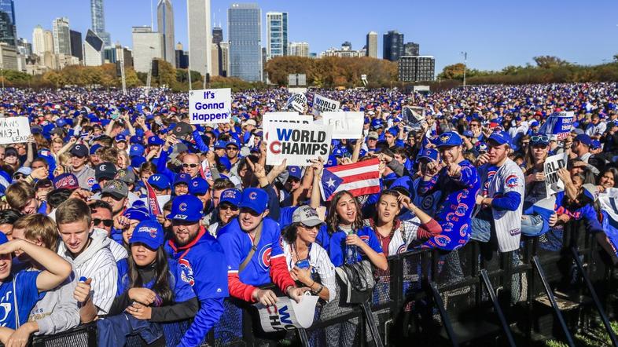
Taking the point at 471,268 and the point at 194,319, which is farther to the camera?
the point at 471,268

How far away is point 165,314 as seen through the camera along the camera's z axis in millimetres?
3758

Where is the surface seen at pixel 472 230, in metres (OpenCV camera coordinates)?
(1.62, 0.56, 5.46)

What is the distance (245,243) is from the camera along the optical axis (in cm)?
447

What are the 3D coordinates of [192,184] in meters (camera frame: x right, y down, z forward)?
(-1.41, 0.14, 6.66)

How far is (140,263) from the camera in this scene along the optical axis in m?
3.89

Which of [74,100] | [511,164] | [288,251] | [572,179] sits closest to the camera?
[288,251]

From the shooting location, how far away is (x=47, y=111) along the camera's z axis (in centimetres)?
2470

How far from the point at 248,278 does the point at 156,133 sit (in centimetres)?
1113

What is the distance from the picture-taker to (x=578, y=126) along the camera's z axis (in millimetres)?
17031

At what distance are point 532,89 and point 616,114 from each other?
43.7 meters

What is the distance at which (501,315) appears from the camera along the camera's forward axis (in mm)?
5438

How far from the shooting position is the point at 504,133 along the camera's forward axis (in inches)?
251

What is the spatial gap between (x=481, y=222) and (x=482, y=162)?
103 centimetres

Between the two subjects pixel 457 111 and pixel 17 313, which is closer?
pixel 17 313

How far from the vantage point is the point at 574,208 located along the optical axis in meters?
6.42

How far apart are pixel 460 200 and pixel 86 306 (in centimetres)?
340

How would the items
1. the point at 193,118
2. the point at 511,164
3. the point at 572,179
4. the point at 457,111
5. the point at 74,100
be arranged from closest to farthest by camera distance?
the point at 511,164, the point at 572,179, the point at 193,118, the point at 457,111, the point at 74,100

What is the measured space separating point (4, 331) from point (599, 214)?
596 centimetres

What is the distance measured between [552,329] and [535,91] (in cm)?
5446

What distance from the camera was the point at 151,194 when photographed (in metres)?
6.43

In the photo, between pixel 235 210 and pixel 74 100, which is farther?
pixel 74 100

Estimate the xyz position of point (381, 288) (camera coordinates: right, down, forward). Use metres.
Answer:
(0.65, 1.03, 4.91)
